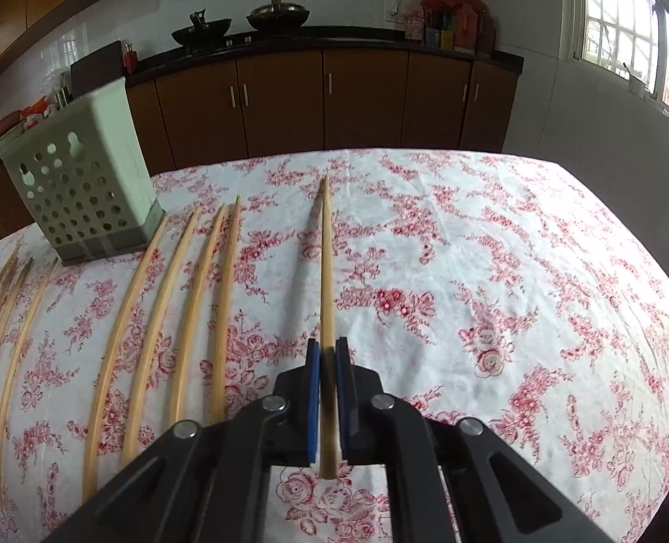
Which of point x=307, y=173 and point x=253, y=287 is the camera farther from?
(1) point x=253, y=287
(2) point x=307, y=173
2
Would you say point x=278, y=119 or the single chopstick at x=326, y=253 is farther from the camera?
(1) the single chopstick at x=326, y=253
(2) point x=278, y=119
2
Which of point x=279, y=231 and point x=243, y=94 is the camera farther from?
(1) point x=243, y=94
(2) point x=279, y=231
1
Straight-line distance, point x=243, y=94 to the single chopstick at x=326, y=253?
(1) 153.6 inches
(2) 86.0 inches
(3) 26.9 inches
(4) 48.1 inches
4
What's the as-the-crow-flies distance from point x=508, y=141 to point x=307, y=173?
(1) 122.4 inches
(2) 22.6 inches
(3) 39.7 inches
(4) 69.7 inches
4
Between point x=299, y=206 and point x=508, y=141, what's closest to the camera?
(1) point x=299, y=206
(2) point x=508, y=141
1
